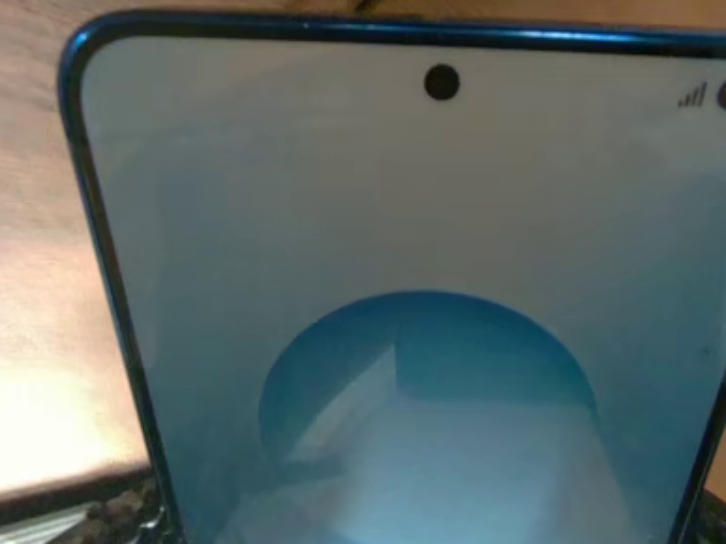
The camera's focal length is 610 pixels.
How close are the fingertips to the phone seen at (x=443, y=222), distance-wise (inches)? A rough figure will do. 2
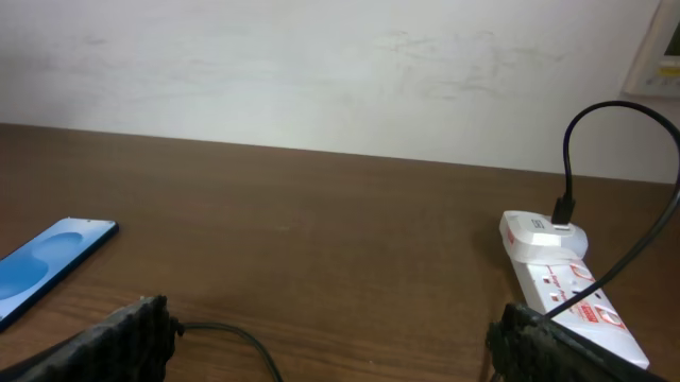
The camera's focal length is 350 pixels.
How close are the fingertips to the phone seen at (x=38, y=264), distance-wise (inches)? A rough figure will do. 15
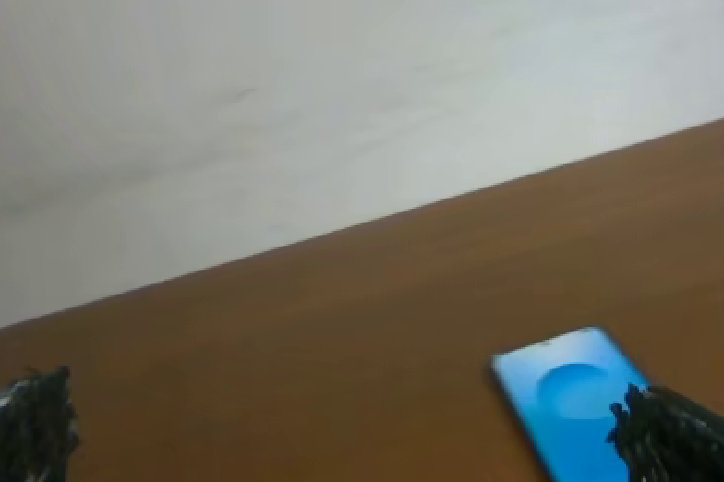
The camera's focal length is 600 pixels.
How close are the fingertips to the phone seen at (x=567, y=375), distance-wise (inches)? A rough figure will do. 12
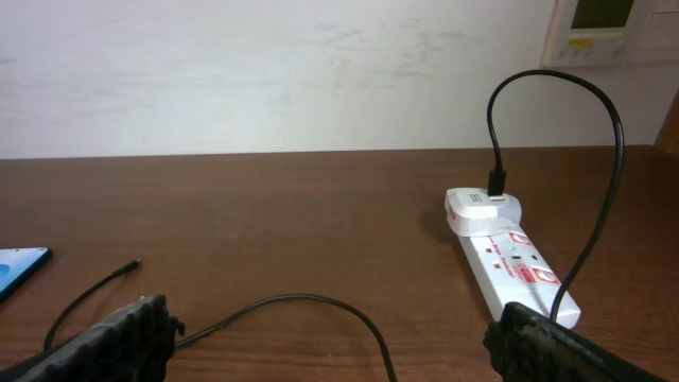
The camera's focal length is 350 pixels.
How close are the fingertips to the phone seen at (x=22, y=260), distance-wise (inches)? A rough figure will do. 17
